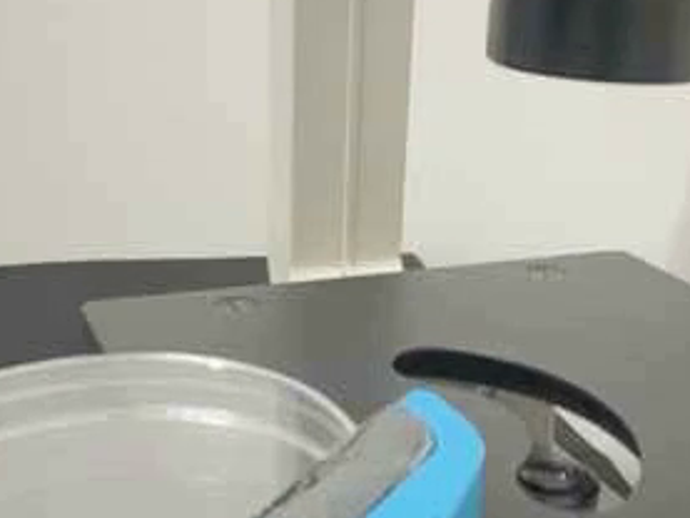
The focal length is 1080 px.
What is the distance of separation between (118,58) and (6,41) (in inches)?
3.46

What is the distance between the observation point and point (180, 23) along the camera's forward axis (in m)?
0.957

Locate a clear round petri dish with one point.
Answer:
(75, 499)

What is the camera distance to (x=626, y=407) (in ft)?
0.860

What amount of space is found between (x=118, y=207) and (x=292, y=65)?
2.192 ft

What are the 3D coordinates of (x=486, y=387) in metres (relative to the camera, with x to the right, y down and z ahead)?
(0.038, 0.034, 0.286)

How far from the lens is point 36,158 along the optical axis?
0.972 metres

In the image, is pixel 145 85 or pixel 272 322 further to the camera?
pixel 145 85

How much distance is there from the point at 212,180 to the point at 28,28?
196mm

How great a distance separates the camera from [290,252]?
374mm

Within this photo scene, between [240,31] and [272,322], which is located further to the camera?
[240,31]

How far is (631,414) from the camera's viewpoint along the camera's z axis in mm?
258

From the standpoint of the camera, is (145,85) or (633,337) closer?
(633,337)

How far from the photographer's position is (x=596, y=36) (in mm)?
224

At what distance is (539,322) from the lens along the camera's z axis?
0.319 metres

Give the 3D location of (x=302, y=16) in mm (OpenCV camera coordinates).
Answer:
(-13, -77, 355)

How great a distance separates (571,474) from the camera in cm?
23.4

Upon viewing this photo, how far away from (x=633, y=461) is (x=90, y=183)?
80.4 cm
